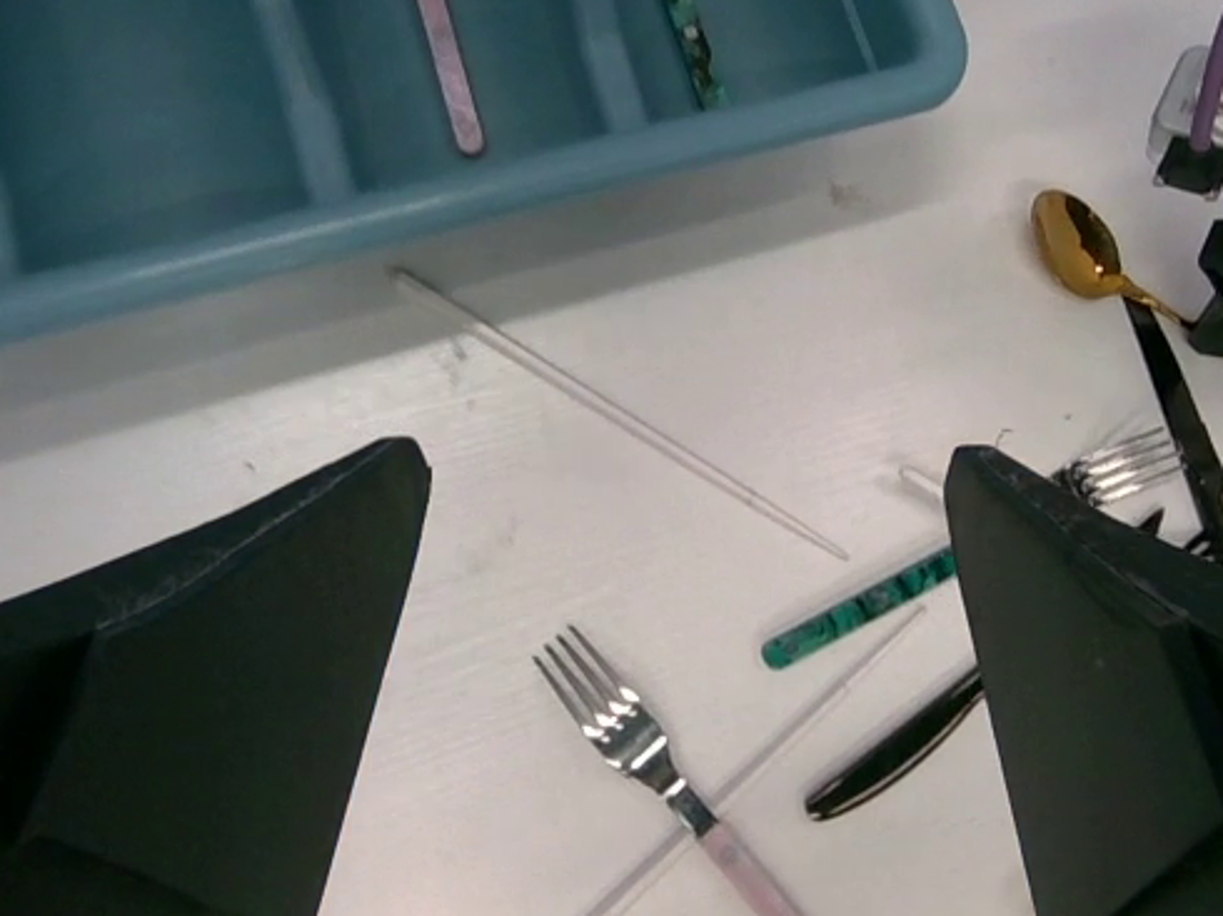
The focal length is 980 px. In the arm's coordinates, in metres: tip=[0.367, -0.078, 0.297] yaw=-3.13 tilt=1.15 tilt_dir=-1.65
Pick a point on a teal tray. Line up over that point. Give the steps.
Teal tray: at (185, 93)
Going straight down, the gripper lands at: (587, 557)
Gap right in the picture ≈ -0.182 m
Gap up in the picture ≈ 0.191 m
Picture right, in the arm's axes = (cos(yaw), sin(yaw)) = (cos(-3.13), sin(-3.13)) = (-1.000, -0.012)
Picture up, in the arm's axes = (-sin(yaw), cos(yaw)) = (0.012, -1.000)
Move = gap right × picture right + gap up × picture up = -0.182 × (-1.000, -0.012) + 0.191 × (0.012, -1.000) = (0.184, -0.189) m
Goal = tip + move = (0.367, -0.078) + (0.184, -0.189) = (0.551, -0.267) m
Length of the move = √(0.184² + (-0.189)²) = 0.264 m
Already lined up (within 0.02 m)? 0.264 ≥ 0.02, so no
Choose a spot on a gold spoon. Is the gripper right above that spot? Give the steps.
Gold spoon: at (1076, 248)
Going straight down, the gripper lands at: (587, 557)
Gap right in the picture ≈ 0.225 m
Gap up in the picture ≈ 0.146 m
Picture right, in the arm's axes = (cos(yaw), sin(yaw)) = (cos(-3.13), sin(-3.13)) = (-1.000, -0.012)
Picture up, in the arm's axes = (-sin(yaw), cos(yaw)) = (0.012, -1.000)
Move = gap right × picture right + gap up × picture up = 0.225 × (-1.000, -0.012) + 0.146 × (0.012, -1.000) = (-0.223, -0.149) m
Goal = tip + move = (0.367, -0.078) + (-0.223, -0.149) = (0.144, -0.227) m
Length of the move = √((-0.223)² + (-0.149)²) = 0.268 m
Lined up (within 0.02 m)? 0.268 ≥ 0.02, so no
